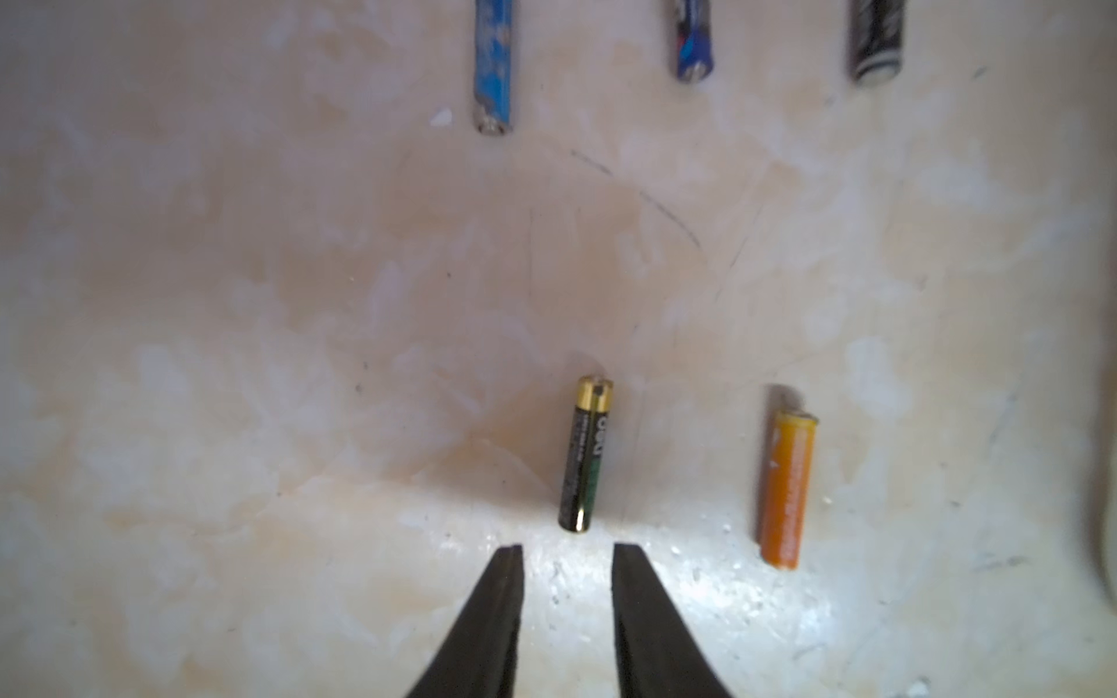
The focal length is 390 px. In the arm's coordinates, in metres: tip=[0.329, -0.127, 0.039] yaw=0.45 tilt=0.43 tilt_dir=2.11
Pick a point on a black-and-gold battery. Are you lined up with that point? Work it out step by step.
Black-and-gold battery: pixel (595, 388)
Spot straight below the gripper: (567, 517)
Error right in the picture ≈ 0.008 m
Error up in the picture ≈ 0.038 m
Picture right, in the arm's axes = (cos(yaw), sin(yaw)) = (cos(0.45), sin(0.45)) = (0.900, 0.435)
Picture up, in the arm's axes = (-sin(yaw), cos(yaw)) = (-0.435, 0.900)
Move = error right × picture right + error up × picture up = 0.008 × (0.900, 0.435) + 0.038 × (-0.435, 0.900) = (-0.009, 0.038) m
Goal = tip + move = (0.329, -0.127) + (-0.009, 0.038) = (0.320, -0.089) m
Length of the move = √((-0.009)² + 0.038²) = 0.039 m
Lined up (within 0.02 m)? 0.039 ≥ 0.02, so no
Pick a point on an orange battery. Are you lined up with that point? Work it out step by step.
Orange battery: pixel (793, 425)
Spot straight below the gripper: (567, 517)
Error right in the picture ≈ 0.065 m
Error up in the picture ≈ 0.029 m
Picture right, in the arm's axes = (cos(yaw), sin(yaw)) = (cos(0.45), sin(0.45)) = (0.900, 0.435)
Picture up, in the arm's axes = (-sin(yaw), cos(yaw)) = (-0.435, 0.900)
Move = error right × picture right + error up × picture up = 0.065 × (0.900, 0.435) + 0.029 × (-0.435, 0.900) = (0.046, 0.054) m
Goal = tip + move = (0.329, -0.127) + (0.046, 0.054) = (0.375, -0.073) m
Length of the move = √(0.046² + 0.054²) = 0.071 m
Lined up (within 0.02 m)? 0.071 ≥ 0.02, so no
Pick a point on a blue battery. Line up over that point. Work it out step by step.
Blue battery: pixel (486, 93)
Spot straight below the gripper: (567, 517)
Error right in the picture ≈ -0.022 m
Error up in the picture ≈ 0.117 m
Picture right, in the arm's axes = (cos(yaw), sin(yaw)) = (cos(0.45), sin(0.45)) = (0.900, 0.435)
Picture up, in the arm's axes = (-sin(yaw), cos(yaw)) = (-0.435, 0.900)
Move = error right × picture right + error up × picture up = -0.022 × (0.900, 0.435) + 0.117 × (-0.435, 0.900) = (-0.071, 0.096) m
Goal = tip + move = (0.329, -0.127) + (-0.071, 0.096) = (0.258, -0.031) m
Length of the move = √((-0.071)² + 0.096²) = 0.119 m
Lined up before moving (within 0.02 m)? 0.119 ≥ 0.02, so no
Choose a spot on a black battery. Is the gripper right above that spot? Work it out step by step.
Black battery: pixel (886, 42)
Spot straight below the gripper: (567, 517)
Error right in the picture ≈ 0.087 m
Error up in the picture ≈ 0.127 m
Picture right, in the arm's axes = (cos(yaw), sin(yaw)) = (cos(0.45), sin(0.45)) = (0.900, 0.435)
Picture up, in the arm's axes = (-sin(yaw), cos(yaw)) = (-0.435, 0.900)
Move = error right × picture right + error up × picture up = 0.087 × (0.900, 0.435) + 0.127 × (-0.435, 0.900) = (0.023, 0.152) m
Goal = tip + move = (0.329, -0.127) + (0.023, 0.152) = (0.352, 0.025) m
Length of the move = √(0.023² + 0.152²) = 0.154 m
Lined up (within 0.02 m)? 0.154 ≥ 0.02, so no
